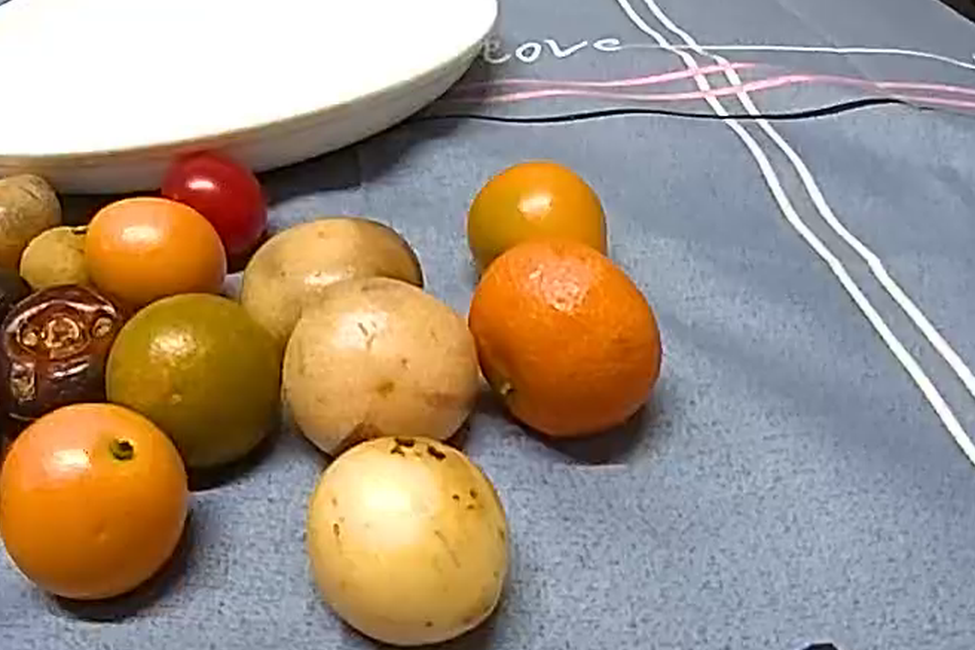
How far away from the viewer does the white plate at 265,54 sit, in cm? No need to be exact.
about 39 cm
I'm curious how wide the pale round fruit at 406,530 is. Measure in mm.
about 34 mm
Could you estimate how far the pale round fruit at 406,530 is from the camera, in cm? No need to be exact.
about 15 cm
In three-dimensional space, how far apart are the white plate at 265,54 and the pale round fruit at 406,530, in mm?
about 307 mm
